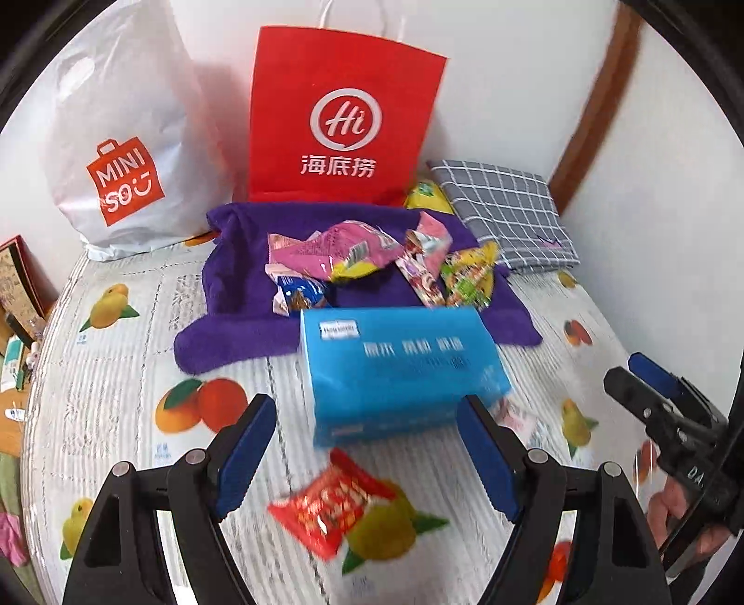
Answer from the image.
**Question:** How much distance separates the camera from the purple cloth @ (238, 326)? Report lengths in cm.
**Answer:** Around 20.9 centimetres

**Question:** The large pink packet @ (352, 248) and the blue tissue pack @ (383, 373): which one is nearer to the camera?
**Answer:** The blue tissue pack

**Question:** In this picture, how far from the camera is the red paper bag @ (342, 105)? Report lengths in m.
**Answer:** Around 0.258 metres

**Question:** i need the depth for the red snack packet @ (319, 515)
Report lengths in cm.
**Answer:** Around 14.8 centimetres

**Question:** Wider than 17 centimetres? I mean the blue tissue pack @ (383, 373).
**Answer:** Nope

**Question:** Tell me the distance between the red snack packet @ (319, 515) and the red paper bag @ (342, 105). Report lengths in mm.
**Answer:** Around 385 millimetres

